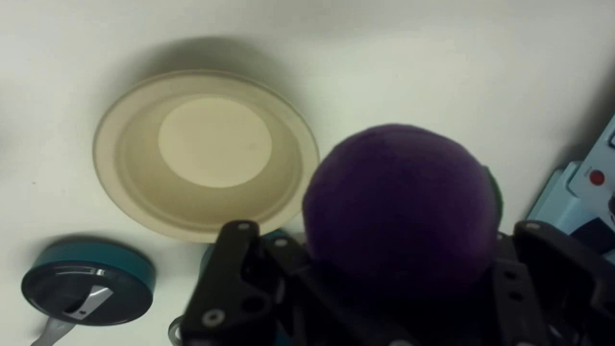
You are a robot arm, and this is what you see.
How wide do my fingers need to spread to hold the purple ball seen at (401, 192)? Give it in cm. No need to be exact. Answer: Somewhere near 5 cm.
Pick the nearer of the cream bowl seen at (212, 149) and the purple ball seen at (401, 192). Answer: The purple ball is closest.
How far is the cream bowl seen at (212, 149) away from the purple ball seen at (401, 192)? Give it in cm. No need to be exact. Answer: Around 22 cm, point to point.
